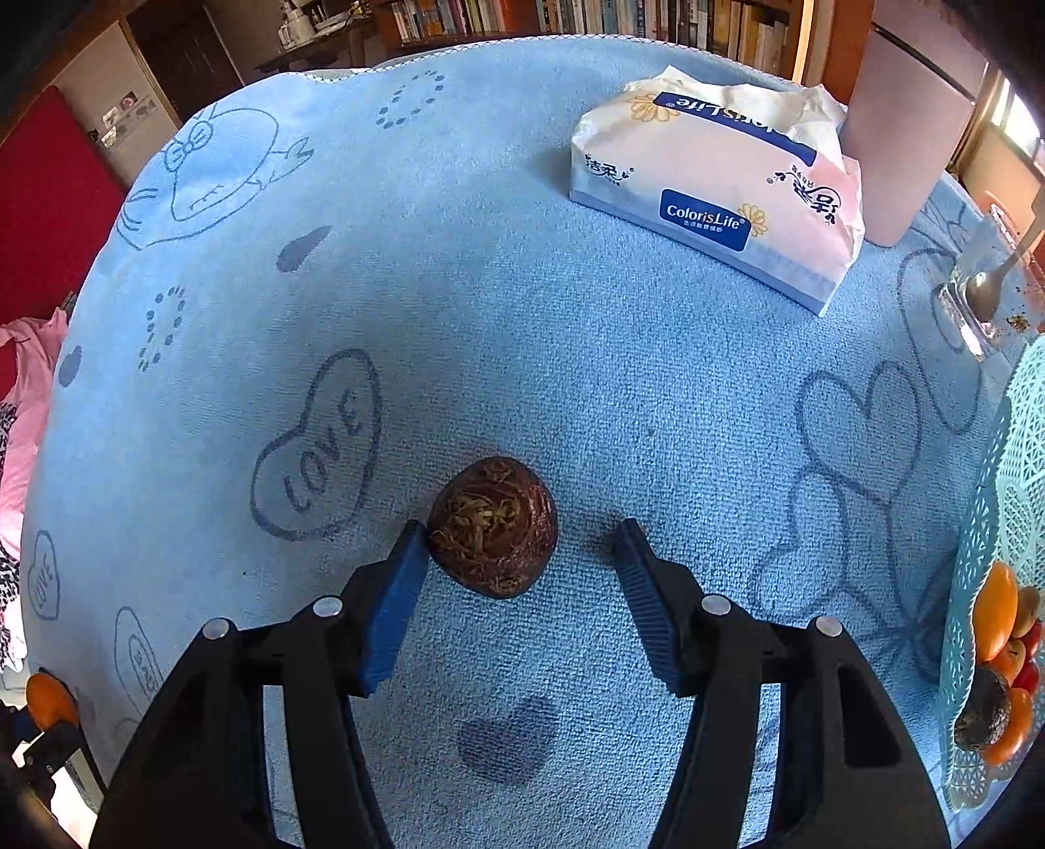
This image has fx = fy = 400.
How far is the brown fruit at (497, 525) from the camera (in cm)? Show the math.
Actual size ~ 3.8 cm
Opposite edges: (449, 574), (542, 482)
Size in the image = sqrt((542 - 449)**2 + (574 - 482)**2) = 131 px
Distance from the camera = focal length * actual size / size in the image = 400 * 3.8 / 131 = 11.6 cm
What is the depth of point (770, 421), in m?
0.121
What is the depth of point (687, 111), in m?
0.115
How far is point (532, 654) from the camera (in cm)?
11.1
